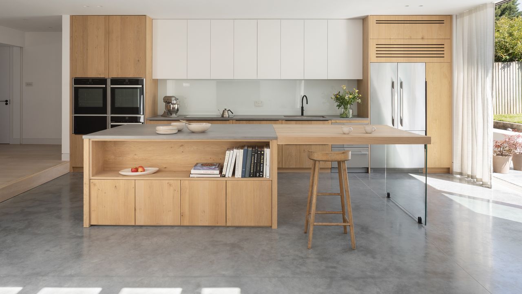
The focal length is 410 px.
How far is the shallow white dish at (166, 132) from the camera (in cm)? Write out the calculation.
Endpoints: (156, 132), (177, 132)
Real size ~ 18.6 cm
Size in pixels = 177 - 156 = 21 px
Distance = focal length * real size / size in pixels = 410 * 18.6 / 21 = 363.1 cm
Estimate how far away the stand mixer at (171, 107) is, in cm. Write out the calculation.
Endpoints: (170, 95), (170, 116)
Real size ~ 33.3 cm
Size in pixels = 116 - 95 = 21 px
Distance = focal length * real size / size in pixels = 410 * 33.3 / 21 = 650.1 cm
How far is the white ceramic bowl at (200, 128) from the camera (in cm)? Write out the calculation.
Endpoints: (185, 125), (211, 125)
Real size ~ 22.1 cm
Size in pixels = 211 - 185 = 26 px
Distance = focal length * real size / size in pixels = 410 * 22.1 / 26 = 348.5 cm
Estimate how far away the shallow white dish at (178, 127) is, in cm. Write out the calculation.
Endpoints: (170, 124), (185, 124)
Real size ~ 14.0 cm
Size in pixels = 185 - 170 = 15 px
Distance = focal length * real size / size in pixels = 410 * 14.0 / 15 = 382.7 cm
